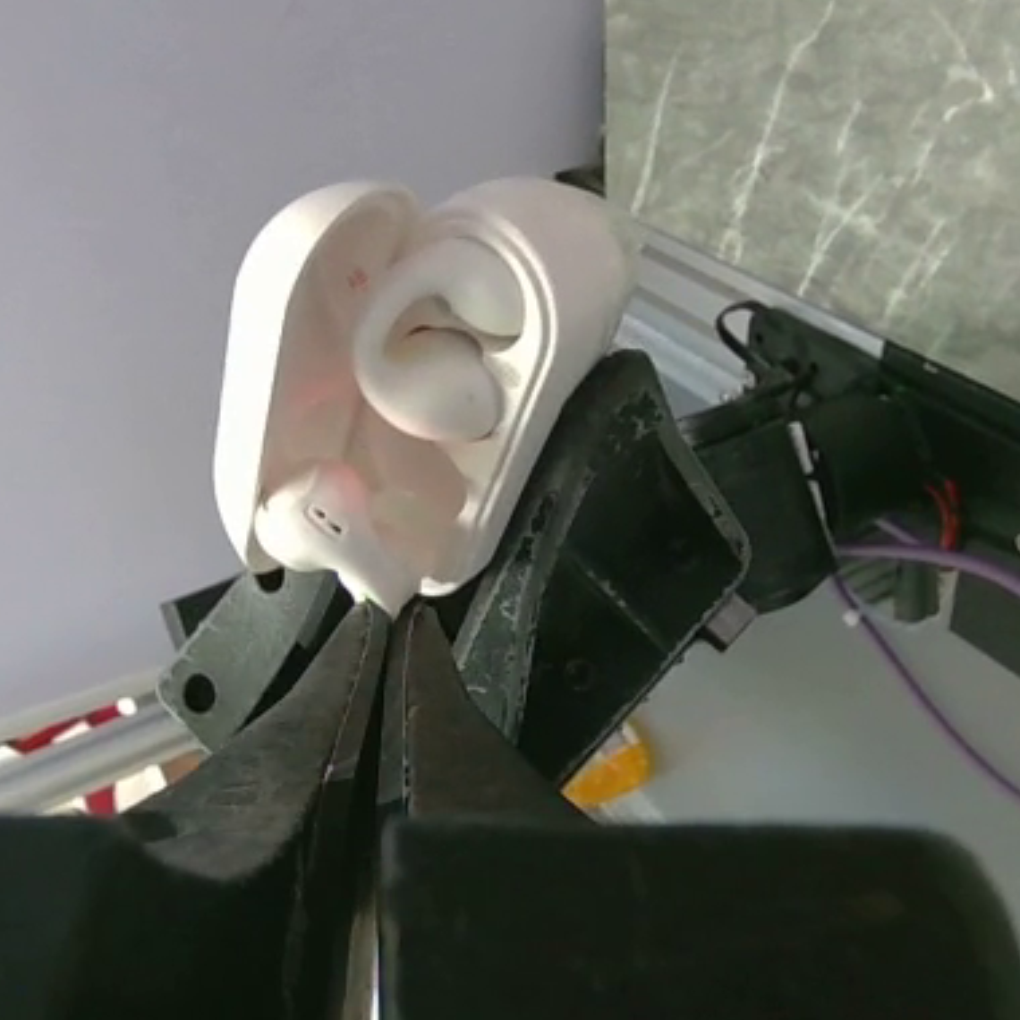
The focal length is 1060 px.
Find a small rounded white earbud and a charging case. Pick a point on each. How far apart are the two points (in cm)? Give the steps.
Small rounded white earbud: at (452, 304), depth ≈ 12.6 cm
Charging case: at (350, 248), depth ≈ 12.1 cm
Gap in the image plane ≈ 1.3 cm
Depth gap = 12.6 - 12.1 = 0.5 cm
Distance = √(gap in the image plane² + depth gap²) = √(1.3² + 0.5²) = 1.4 cm
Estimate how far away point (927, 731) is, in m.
0.558
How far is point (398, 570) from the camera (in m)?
0.146
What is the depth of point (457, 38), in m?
0.622
